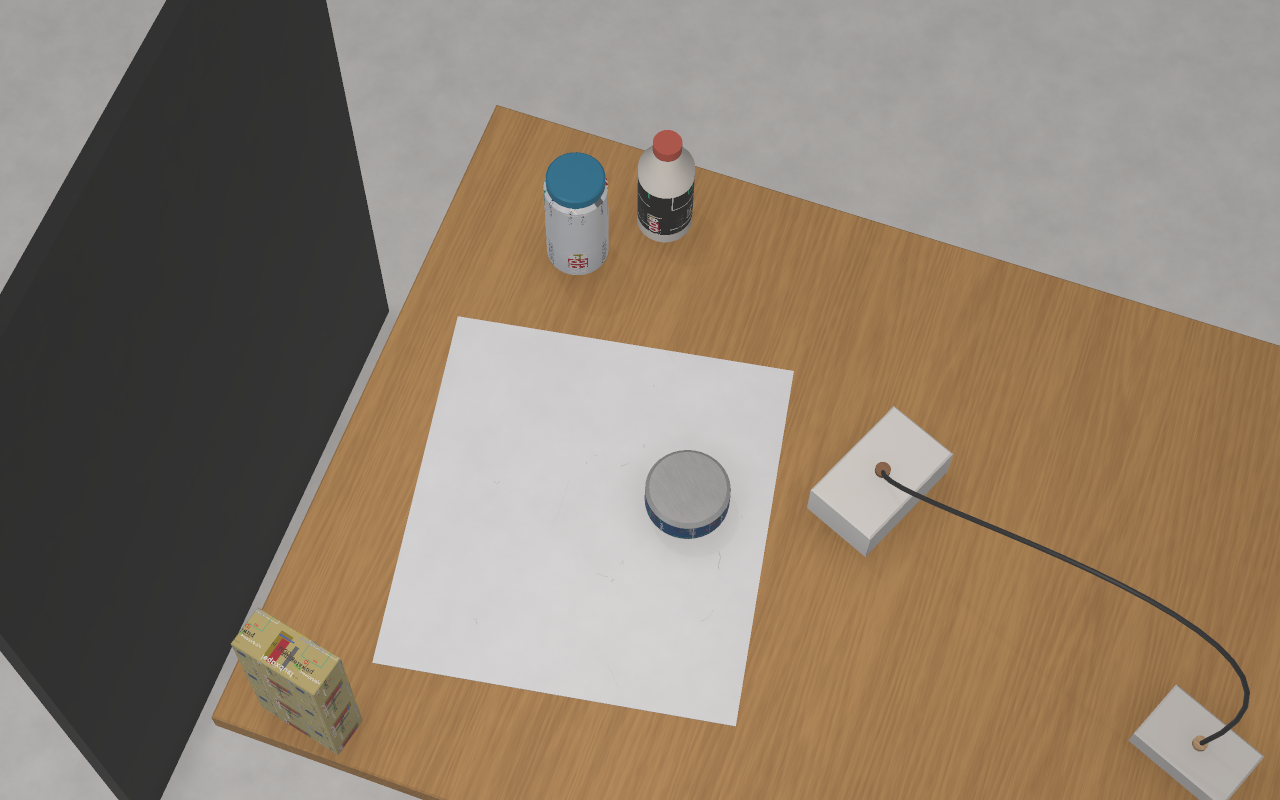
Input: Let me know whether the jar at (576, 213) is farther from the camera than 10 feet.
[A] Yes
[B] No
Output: [B] No
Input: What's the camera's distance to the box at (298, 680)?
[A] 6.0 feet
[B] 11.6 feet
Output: [A] 6.0 feet
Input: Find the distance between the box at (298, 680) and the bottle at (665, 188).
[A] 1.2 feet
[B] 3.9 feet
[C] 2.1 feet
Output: [C] 2.1 feet
